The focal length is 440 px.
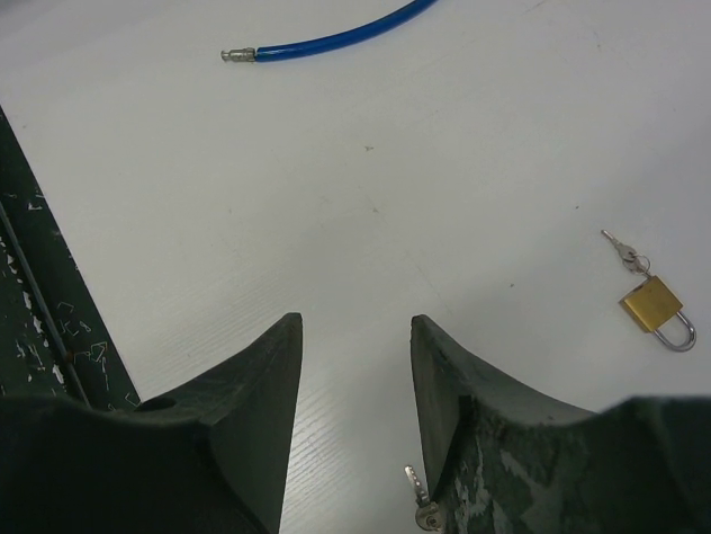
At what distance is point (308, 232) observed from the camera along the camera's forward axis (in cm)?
37.4

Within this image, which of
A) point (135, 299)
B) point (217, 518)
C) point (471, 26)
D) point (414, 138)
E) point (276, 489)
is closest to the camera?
point (217, 518)

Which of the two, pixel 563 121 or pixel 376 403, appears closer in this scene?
pixel 376 403

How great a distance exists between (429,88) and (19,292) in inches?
15.72

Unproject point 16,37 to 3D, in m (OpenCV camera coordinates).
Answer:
(-0.341, -0.230, 0.443)

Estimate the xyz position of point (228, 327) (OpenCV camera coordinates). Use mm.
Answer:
(-101, 48, 351)

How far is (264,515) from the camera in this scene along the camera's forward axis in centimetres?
9.2

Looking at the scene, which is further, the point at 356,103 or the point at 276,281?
the point at 356,103

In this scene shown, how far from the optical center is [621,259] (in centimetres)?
36.2

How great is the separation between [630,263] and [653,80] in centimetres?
19.2

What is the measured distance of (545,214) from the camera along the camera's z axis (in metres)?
0.375

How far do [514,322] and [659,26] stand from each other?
0.346 meters

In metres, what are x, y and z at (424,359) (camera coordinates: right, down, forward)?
(0.019, 0.025, 0.119)

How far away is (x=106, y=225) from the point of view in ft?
1.245

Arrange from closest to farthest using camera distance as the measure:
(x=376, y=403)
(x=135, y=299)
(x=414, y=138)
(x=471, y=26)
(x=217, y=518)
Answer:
(x=217, y=518) < (x=376, y=403) < (x=135, y=299) < (x=414, y=138) < (x=471, y=26)

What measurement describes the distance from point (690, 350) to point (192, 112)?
47.0 cm

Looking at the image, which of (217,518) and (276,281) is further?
(276,281)

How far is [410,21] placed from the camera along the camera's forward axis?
441 millimetres

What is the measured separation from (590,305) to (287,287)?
0.245 m

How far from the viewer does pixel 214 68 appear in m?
0.427

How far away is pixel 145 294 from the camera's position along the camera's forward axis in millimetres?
360

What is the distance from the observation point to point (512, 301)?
35.3 cm

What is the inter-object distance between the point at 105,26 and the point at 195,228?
0.251 meters
